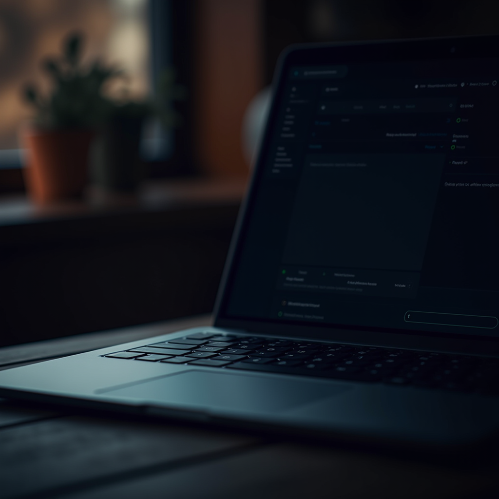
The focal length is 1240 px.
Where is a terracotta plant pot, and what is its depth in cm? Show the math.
Location: (56, 163)
Opposite edges: (45, 203), (66, 130)
Size in pixels = √((66 − 45)² + (203 − 130)²) = 76 px
Physical size ≈ 9.7 cm
Distance from the camera = focal length × physical size ÷ size in pixels = 1240 × 9.7 ÷ 76 = 158.3 cm
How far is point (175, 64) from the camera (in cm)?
198.9
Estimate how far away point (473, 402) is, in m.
0.740
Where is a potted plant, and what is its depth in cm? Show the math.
Location: (64, 124)
Opposite edges: (47, 201), (81, 36)
Size in pixels = √((81 − 47)² + (201 − 36)²) = 168 px
Physical size ≈ 21.5 cm
Distance from the camera = focal length × physical size ÷ size in pixels = 1240 × 21.5 ÷ 168 = 158.7 cm
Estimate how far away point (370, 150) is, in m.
0.906
